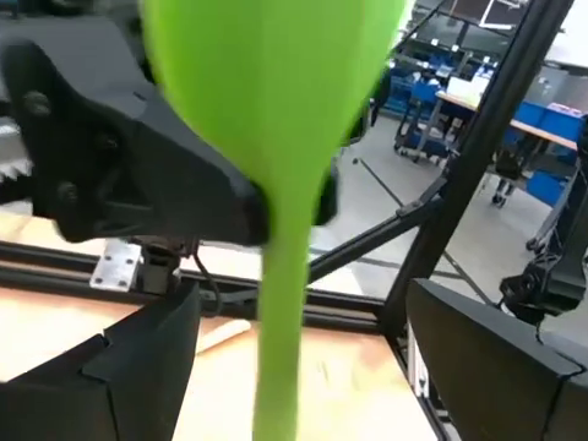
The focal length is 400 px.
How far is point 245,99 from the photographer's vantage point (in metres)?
0.06

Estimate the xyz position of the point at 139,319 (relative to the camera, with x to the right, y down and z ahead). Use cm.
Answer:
(-3.2, 2.0, 7.9)

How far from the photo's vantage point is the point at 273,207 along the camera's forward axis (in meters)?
0.07

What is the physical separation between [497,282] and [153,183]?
3.14 metres

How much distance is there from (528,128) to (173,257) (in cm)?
398.9

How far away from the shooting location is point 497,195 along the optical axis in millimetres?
4538

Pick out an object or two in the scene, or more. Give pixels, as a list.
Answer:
- green handle (281,331)

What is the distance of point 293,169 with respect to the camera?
0.07m

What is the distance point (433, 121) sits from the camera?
4.96 m

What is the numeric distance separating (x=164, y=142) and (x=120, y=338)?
0.138 ft

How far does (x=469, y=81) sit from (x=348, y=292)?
15.682 ft

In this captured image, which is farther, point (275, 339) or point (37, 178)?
point (37, 178)

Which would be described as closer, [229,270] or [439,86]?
[229,270]

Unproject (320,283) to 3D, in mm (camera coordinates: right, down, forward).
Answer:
(42, 105, 664)

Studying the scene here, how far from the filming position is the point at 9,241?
523mm

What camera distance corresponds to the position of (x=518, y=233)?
155.53 inches

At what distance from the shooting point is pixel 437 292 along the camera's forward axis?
0.316ft

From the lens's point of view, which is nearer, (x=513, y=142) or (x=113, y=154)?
(x=113, y=154)
